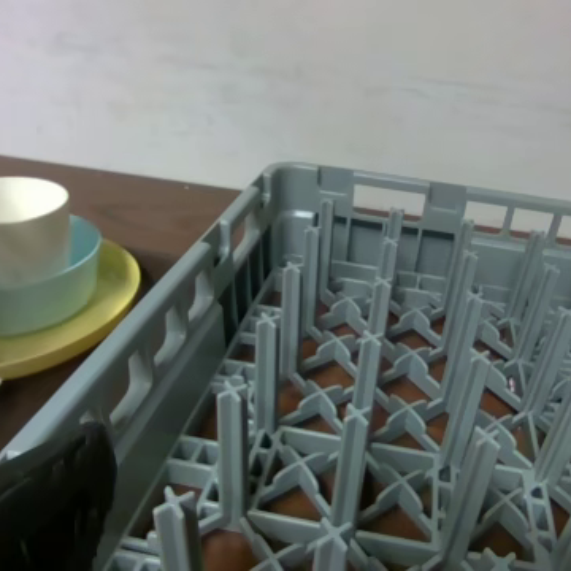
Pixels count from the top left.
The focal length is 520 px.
- jaw tips to the light blue bowl seen at <2, 286> forward along the approach axis: 22.7 centimeters
- the light blue bowl seen at <2, 286> sideways distance from gripper: 23.5 centimeters left
